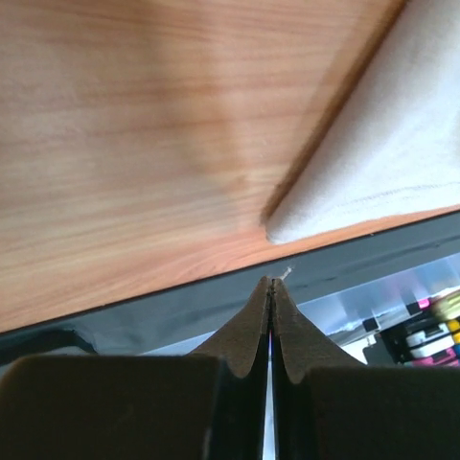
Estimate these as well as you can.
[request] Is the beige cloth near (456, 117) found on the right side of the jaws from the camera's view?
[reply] Yes.
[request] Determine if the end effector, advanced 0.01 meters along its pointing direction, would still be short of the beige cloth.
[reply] Yes.
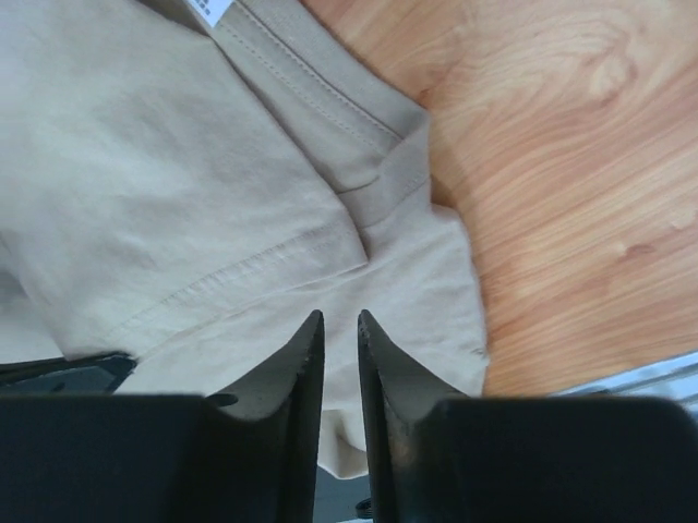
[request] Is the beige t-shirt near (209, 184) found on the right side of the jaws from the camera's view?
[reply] No.
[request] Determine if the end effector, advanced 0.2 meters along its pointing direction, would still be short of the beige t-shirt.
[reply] No.
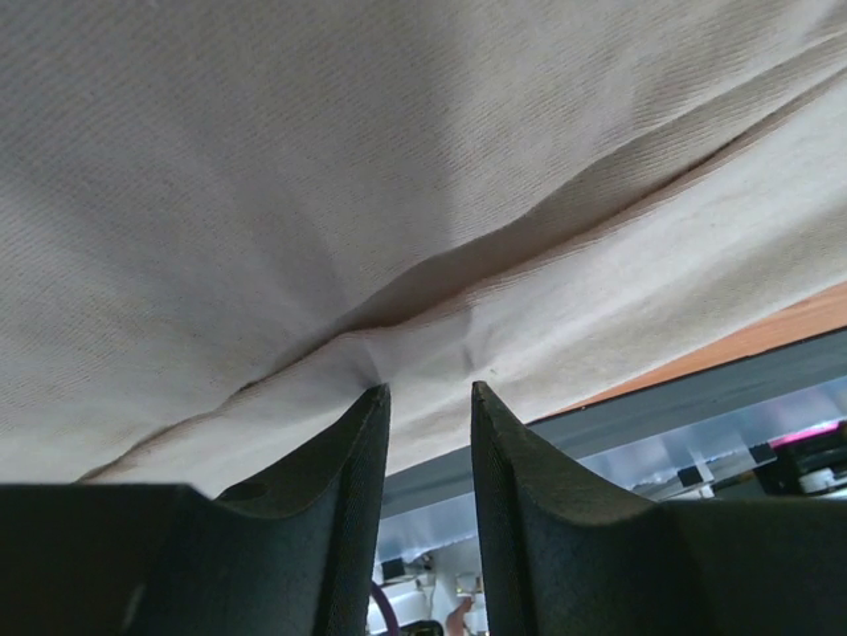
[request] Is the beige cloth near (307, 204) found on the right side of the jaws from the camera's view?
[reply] No.
